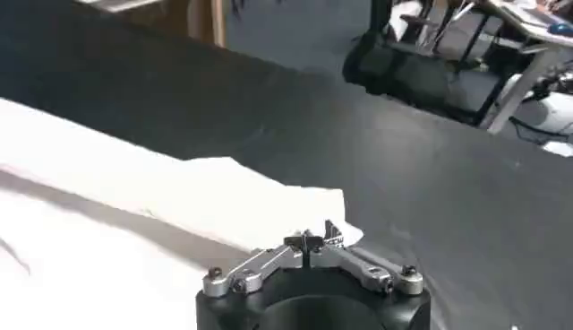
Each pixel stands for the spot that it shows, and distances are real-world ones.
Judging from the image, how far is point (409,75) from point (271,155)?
1319 mm.
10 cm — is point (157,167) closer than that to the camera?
No.
